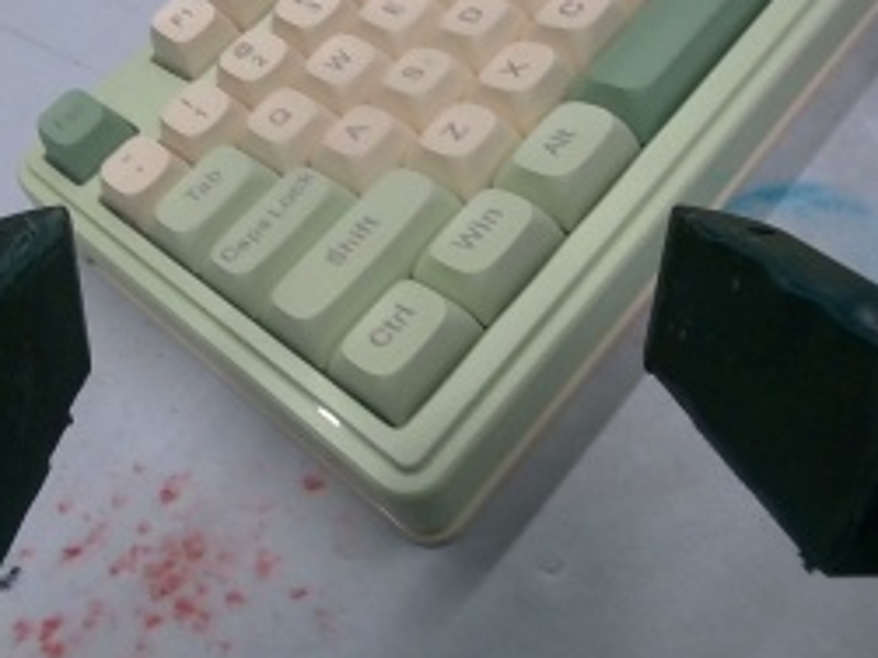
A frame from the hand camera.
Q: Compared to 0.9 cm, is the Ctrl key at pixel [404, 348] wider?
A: yes
